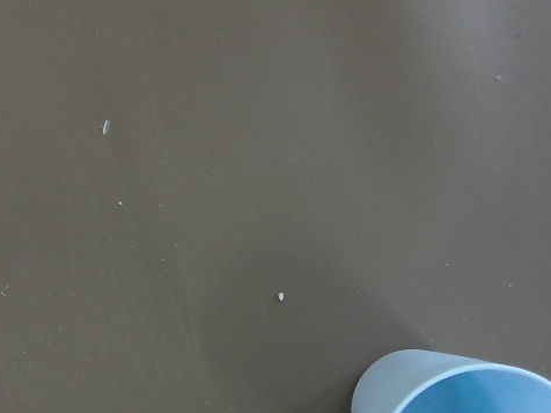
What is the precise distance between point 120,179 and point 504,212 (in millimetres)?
182

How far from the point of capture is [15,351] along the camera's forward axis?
0.240 metres

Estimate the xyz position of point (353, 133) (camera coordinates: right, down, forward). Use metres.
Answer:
(0.037, -0.035, 0.260)

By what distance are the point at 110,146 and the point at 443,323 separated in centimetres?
17.7

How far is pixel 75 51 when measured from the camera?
10.02 inches

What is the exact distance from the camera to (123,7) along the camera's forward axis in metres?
0.258

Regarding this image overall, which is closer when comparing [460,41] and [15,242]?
[15,242]

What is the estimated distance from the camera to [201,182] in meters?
0.253

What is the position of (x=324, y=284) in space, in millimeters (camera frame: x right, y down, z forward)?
(23, 36, 252)

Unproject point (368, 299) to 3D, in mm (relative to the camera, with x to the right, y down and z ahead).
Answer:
(44, 44, 253)

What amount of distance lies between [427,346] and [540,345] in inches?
2.11

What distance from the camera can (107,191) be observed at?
0.249 meters

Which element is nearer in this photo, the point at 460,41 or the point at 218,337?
the point at 218,337

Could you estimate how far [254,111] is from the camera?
0.258 m

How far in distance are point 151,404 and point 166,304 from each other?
4.6 centimetres

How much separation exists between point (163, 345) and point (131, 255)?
1.75 inches

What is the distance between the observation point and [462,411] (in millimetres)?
241

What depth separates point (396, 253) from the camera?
0.840ft

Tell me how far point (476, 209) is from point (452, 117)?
1.80 inches

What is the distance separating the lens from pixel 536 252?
0.856 ft

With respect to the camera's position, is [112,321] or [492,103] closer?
[112,321]
